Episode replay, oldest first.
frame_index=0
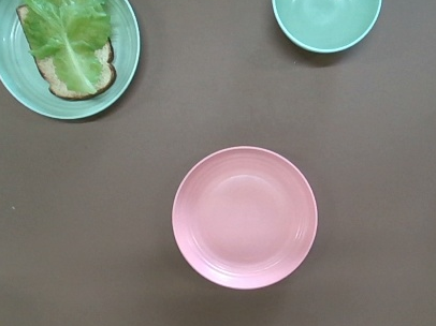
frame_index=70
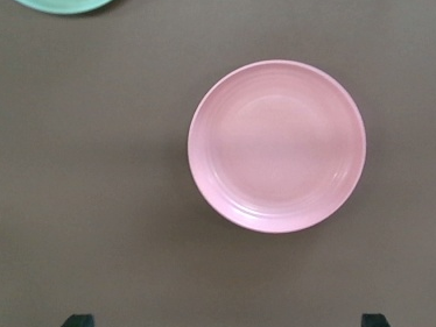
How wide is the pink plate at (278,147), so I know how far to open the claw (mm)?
197
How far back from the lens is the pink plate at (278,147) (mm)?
525
